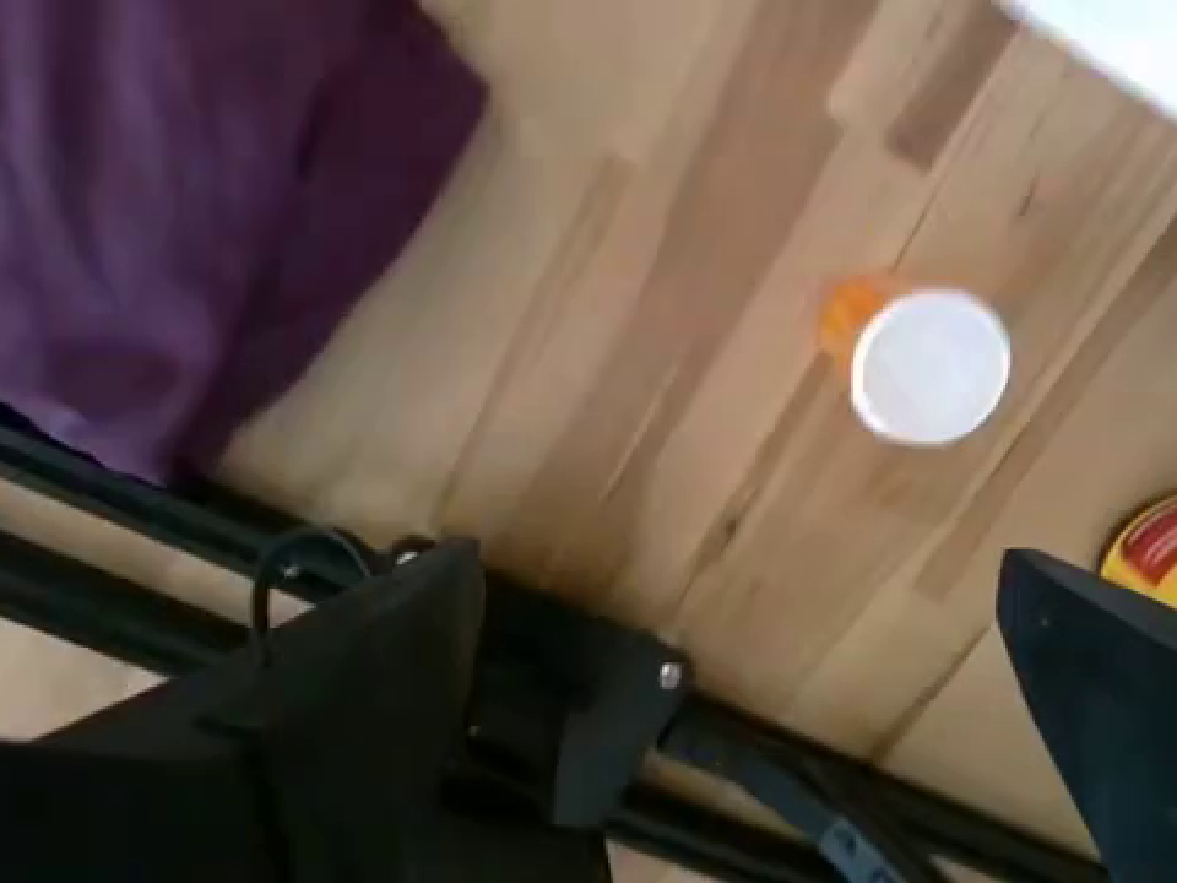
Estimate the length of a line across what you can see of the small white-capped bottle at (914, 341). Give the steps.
Real size ≈ 4.6 cm
Edges: (898, 442), (923, 287)
Size in pixels = sqrt((923 - 898)^2 + (442 - 287)^2) = 157 px
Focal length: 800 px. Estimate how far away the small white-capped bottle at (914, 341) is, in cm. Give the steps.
Depth = focal length * real size / size in pixels = 800 * 4.6 / 157 = 23.4 cm
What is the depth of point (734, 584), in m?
0.331
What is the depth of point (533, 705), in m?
0.275
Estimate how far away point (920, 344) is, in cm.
23.2
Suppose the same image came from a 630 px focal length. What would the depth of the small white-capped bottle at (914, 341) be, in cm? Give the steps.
Depth = focal length * real size / size in pixels = 630 * 4.6 / 157 = 18.5 cm
